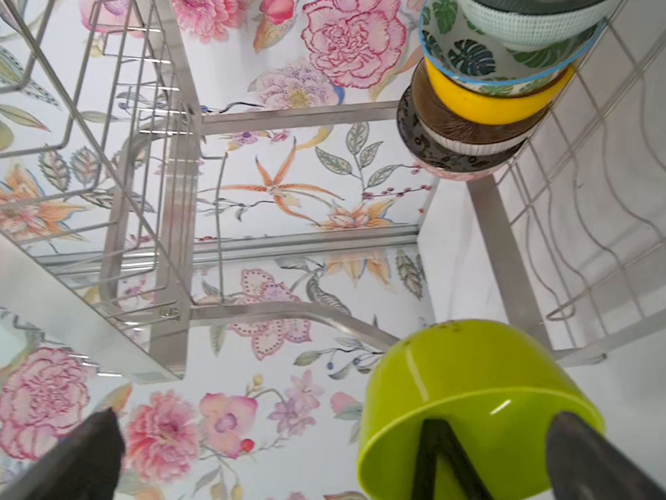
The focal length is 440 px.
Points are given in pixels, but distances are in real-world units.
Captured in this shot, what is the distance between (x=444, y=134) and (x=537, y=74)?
9.4cm

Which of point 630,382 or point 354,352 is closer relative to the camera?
point 630,382

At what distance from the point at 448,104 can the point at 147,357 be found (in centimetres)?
26.4

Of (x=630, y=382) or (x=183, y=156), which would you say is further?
(x=183, y=156)

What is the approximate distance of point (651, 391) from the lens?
326 mm

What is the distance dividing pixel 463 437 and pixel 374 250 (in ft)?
2.157

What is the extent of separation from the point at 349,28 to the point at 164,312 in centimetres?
36.5

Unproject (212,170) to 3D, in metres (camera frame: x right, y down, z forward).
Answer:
(-0.193, -0.122, 0.689)

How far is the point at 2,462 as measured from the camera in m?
0.719

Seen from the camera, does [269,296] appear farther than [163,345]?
Yes

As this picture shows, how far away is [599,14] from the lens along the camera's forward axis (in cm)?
23.6

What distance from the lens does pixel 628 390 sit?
348mm

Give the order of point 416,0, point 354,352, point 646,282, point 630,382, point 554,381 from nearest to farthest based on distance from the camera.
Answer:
point 554,381 < point 646,282 < point 630,382 < point 416,0 < point 354,352

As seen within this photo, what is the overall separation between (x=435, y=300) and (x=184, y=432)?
18.29 inches

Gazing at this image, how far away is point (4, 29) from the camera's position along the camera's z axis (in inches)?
17.83

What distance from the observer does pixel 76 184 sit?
26.70 inches

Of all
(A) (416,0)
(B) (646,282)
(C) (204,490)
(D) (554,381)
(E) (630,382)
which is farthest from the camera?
(C) (204,490)

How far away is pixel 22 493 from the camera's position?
0.245 ft

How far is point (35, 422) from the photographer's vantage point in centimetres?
74.4

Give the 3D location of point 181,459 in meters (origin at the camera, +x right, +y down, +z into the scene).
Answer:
(-0.241, 0.303, 0.742)

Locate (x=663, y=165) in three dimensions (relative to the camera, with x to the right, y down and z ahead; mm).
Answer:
(215, -53, 283)

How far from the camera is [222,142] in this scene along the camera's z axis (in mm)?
641

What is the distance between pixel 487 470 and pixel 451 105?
0.225 meters
